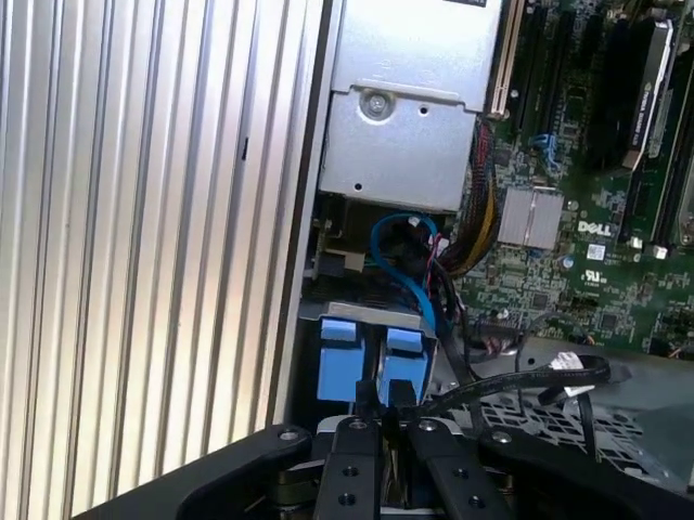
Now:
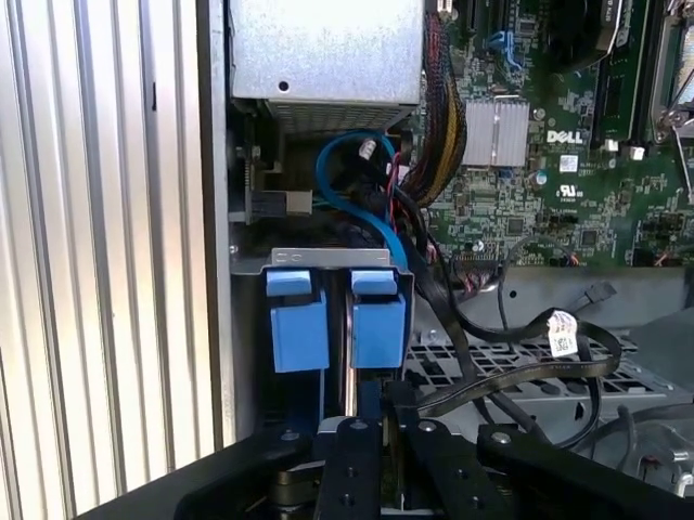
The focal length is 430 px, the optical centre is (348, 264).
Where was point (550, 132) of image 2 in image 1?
[581, 223]
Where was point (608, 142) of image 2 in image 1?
[634, 239]
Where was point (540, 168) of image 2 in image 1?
[569, 253]
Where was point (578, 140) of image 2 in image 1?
[607, 232]
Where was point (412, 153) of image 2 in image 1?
[455, 225]
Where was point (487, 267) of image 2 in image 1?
[509, 333]
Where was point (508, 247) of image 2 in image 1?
[530, 318]
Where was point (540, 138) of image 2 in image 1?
[572, 226]
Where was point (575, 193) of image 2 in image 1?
[599, 279]
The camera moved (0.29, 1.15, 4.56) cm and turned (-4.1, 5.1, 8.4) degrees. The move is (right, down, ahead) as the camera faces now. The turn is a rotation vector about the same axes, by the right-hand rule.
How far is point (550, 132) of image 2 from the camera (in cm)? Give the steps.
Match in image 1: (581, 223)
Lens distortion: small
With the camera's turn undone = (581, 223) rotated by (4.1, -5.1, -8.4) degrees = (526, 164)
Parallax in y = 164 - 132 = 32 px
Pixels from centre = 164 - 264 = -100 px
Depth = (focal length * move down - pixels from centre * move ahead) / parallax = (430 * 1.15 - (-100) * 4.56) / 32 = (494.5 - (-456)) / 32 = 950.5 / 32 = 29.7 cm
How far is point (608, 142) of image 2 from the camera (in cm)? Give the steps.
Match in image 1: (634, 239)
Lens distortion: small
With the camera's turn undone = (634, 239) rotated by (4.1, -5.1, -8.4) degrees = (576, 173)
Parallax in x = 576 - 608 = -32 px
Pixels from centre = 576 - 348 = 228 px
Depth = (focal length * move right - pixels from centre * move ahead) / parallax = (430 * 0.29 - 228 * 4.56) / (-32) = (124.7 - 1039.68) / (-32) = -914.98 / (-32) = 28.6 cm
